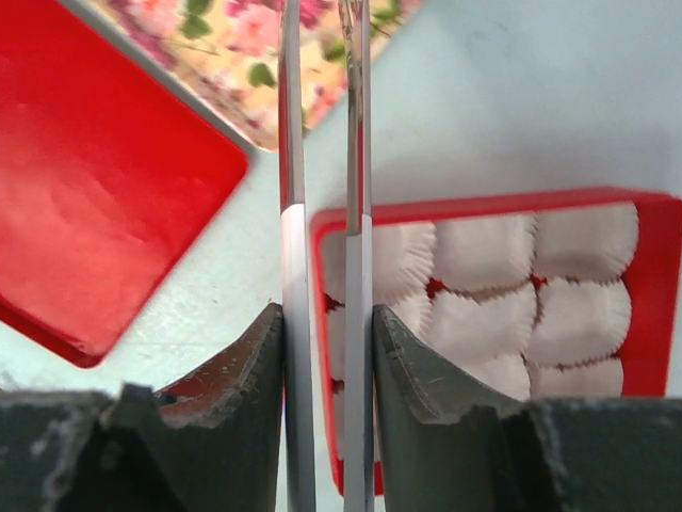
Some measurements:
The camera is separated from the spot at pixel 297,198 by 14.4 cm.
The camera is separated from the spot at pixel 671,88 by 34.9 cm.
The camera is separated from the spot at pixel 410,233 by 33.7 cm.
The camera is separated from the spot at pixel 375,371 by 11.9 cm.
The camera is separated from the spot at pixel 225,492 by 6.3 cm.
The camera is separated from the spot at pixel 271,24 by 29.9 cm.
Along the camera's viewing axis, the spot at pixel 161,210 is 32.0 cm out.
